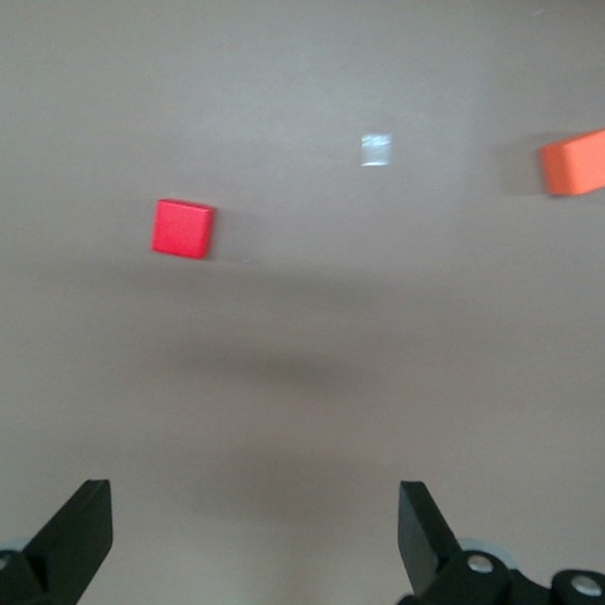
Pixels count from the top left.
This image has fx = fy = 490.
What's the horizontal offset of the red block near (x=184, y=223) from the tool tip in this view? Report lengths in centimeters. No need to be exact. left 9
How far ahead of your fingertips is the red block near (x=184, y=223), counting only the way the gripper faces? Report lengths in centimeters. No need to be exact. 30
